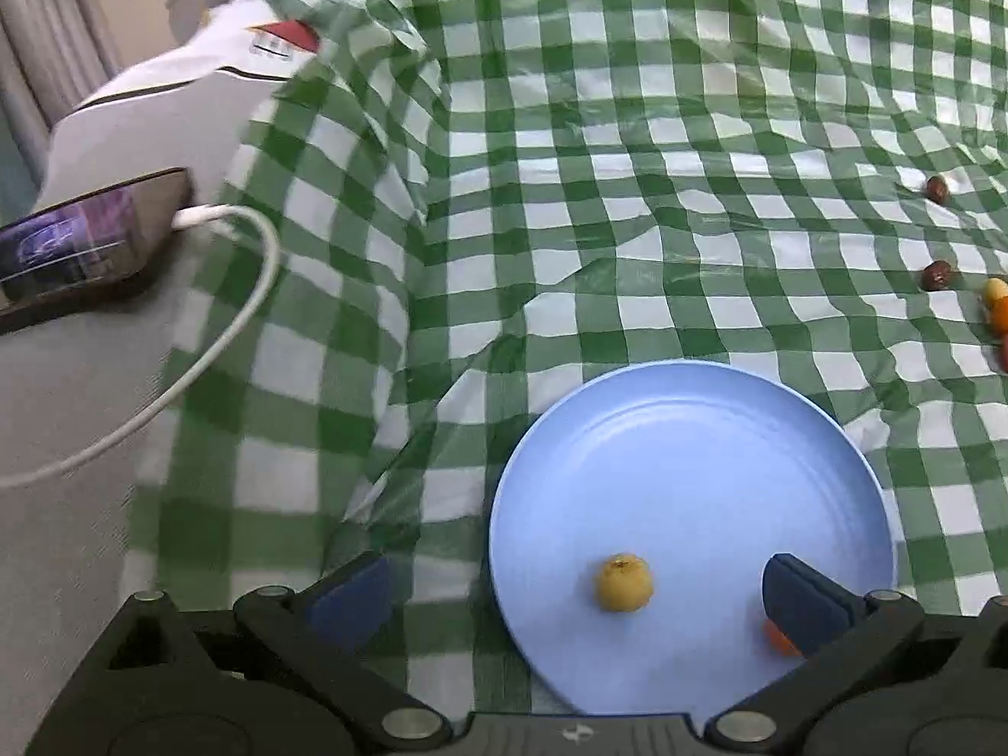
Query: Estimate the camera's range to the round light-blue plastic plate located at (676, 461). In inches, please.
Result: 11.6 in or so.
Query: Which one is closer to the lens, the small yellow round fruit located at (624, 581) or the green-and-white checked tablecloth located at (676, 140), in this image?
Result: It's the small yellow round fruit.
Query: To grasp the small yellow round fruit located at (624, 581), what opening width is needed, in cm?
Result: roughly 2.7 cm
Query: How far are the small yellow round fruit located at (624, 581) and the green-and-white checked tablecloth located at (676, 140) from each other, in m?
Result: Best guess: 0.399 m.
